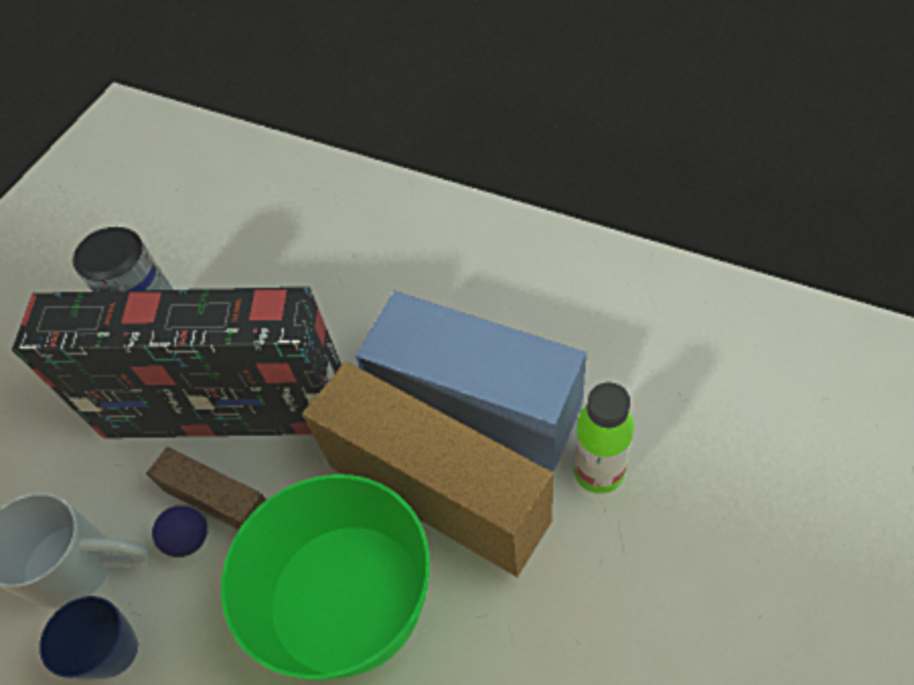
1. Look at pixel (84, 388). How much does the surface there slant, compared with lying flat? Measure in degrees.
90
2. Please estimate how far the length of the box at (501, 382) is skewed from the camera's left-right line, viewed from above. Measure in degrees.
24
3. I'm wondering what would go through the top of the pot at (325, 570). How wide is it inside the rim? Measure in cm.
13.8
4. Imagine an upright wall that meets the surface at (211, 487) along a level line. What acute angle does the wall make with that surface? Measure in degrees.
90
